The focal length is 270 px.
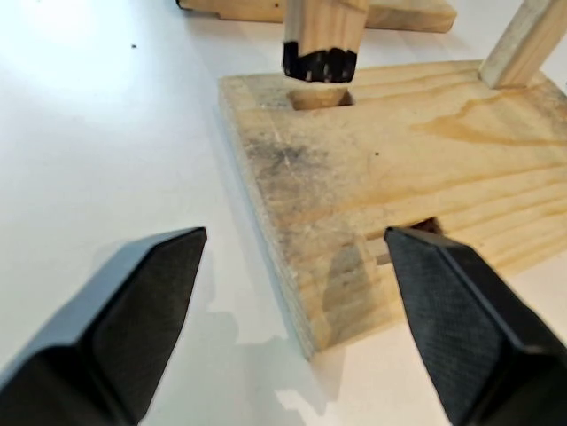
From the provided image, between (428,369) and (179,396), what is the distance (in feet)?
0.28

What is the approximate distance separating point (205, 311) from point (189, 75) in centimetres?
16.1

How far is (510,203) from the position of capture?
13.9 cm

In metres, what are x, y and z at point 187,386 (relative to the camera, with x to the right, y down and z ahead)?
(-0.038, 0.061, 0.102)

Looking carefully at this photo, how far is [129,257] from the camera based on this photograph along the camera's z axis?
0.07m

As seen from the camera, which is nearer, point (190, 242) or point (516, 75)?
point (190, 242)

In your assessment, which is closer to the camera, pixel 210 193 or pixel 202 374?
pixel 202 374

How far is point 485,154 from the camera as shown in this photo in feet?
0.50

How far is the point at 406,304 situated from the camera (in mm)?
85

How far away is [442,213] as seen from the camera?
0.12 meters

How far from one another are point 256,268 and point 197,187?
2.19 inches

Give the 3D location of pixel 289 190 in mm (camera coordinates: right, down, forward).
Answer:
(1, -16, 121)

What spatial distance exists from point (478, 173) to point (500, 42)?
4.18 inches

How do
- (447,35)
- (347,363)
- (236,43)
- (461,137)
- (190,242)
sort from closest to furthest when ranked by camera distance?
(190,242), (347,363), (461,137), (236,43), (447,35)

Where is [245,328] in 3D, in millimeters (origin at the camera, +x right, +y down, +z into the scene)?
(-18, 44, 116)

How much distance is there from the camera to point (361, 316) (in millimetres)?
103

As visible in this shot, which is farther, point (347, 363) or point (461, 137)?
point (461, 137)

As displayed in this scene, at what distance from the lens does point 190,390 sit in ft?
0.33

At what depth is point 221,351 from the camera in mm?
110

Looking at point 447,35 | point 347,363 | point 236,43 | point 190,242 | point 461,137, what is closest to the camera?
point 190,242

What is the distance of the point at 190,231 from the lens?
3.46 inches

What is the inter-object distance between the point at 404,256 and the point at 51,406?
0.09 m

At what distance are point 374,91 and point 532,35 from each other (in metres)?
0.11
